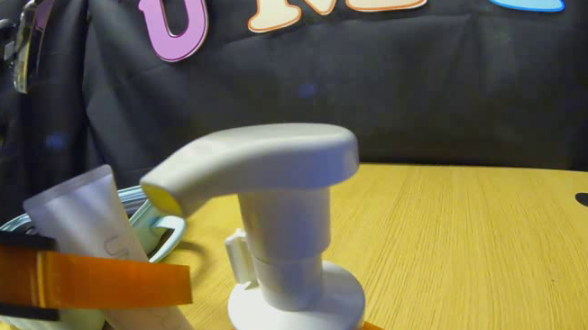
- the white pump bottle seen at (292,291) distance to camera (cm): 7.7
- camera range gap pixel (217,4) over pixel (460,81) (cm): 14.6
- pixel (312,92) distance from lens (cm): 58.2
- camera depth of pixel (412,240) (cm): 30.6
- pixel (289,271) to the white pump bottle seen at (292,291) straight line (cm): 0.9
